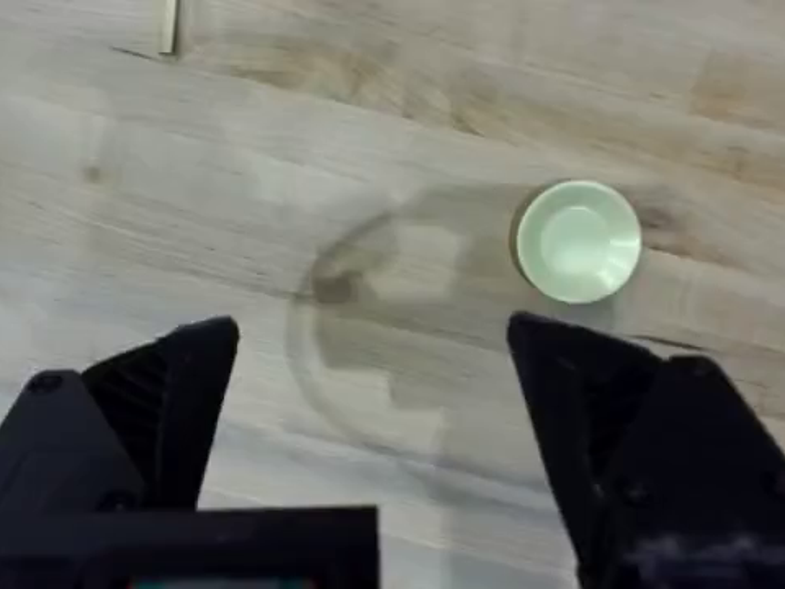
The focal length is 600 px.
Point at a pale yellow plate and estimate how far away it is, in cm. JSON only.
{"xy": [578, 241], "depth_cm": 39.1}
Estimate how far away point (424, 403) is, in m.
0.412
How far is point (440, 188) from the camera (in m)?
0.398
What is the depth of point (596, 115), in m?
0.390
